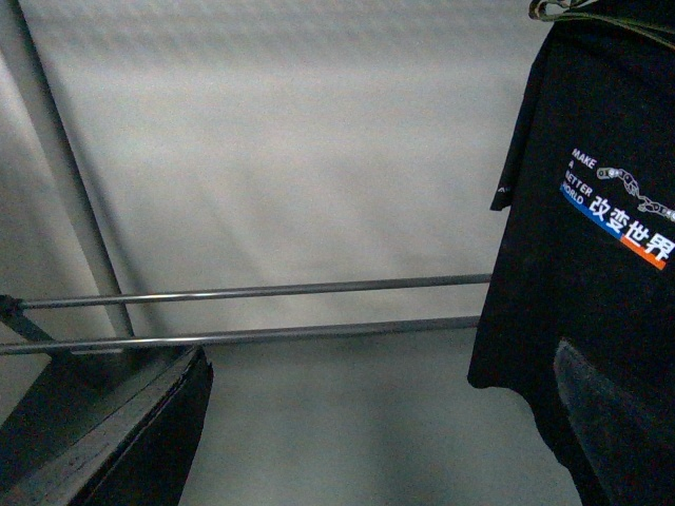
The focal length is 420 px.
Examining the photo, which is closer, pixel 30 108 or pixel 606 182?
pixel 606 182

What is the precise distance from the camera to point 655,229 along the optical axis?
49.0cm

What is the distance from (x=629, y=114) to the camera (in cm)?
51.8

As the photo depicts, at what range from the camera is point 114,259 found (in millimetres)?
1587

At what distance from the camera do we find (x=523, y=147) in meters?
0.702

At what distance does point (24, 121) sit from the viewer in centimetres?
119.7

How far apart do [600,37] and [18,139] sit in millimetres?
1450

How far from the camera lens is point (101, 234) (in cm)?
153.0

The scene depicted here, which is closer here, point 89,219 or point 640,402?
point 640,402

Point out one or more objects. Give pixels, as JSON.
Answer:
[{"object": "T-shirt", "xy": [592, 307]}]

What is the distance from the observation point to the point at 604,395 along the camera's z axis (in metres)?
0.084

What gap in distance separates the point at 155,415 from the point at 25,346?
3.615 feet

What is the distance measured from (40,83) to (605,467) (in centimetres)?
158.9

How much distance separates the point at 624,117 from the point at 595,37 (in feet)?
0.399

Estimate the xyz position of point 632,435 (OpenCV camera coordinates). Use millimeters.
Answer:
(55, 33, 78)

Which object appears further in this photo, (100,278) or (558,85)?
(100,278)

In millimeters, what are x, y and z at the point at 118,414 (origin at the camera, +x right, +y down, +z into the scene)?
(-40, 28, 75)

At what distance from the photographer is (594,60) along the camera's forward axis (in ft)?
1.802
